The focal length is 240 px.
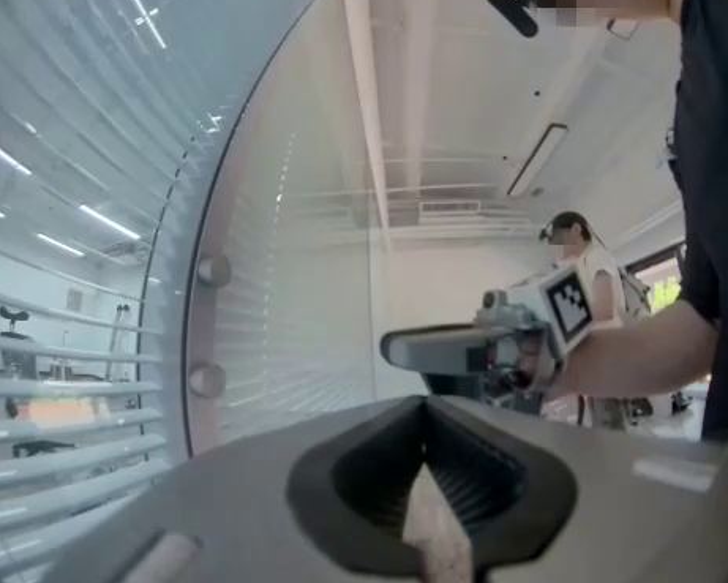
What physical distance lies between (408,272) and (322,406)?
3.245 metres

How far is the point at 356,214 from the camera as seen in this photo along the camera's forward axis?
106.0cm

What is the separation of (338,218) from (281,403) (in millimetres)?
560

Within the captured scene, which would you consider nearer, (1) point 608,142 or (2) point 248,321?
(2) point 248,321

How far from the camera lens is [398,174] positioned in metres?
3.177

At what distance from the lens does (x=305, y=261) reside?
1.540ft

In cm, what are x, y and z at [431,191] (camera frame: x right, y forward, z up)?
(97.5, 326.0, 149.0)

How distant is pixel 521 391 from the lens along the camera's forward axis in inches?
6.54

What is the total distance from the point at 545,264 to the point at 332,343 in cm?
402.4

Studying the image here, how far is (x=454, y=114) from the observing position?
2.064 metres

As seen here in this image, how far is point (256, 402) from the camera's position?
27.5 centimetres

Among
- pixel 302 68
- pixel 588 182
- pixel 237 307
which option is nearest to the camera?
pixel 237 307

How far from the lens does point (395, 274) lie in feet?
11.882

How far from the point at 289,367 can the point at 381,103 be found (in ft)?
8.993

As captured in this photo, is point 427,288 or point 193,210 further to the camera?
point 427,288

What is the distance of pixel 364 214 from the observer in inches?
50.59

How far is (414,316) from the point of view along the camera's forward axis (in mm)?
3413

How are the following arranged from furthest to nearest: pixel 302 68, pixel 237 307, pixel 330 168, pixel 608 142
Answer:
pixel 608 142, pixel 330 168, pixel 302 68, pixel 237 307

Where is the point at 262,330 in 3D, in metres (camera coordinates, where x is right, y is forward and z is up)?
(-0.133, 0.310, -0.052)

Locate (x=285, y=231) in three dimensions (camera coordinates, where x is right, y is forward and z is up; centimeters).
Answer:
(-13.1, 38.5, 9.7)

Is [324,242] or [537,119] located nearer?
[324,242]

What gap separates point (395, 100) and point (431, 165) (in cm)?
104.1

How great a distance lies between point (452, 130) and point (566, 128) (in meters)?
1.272
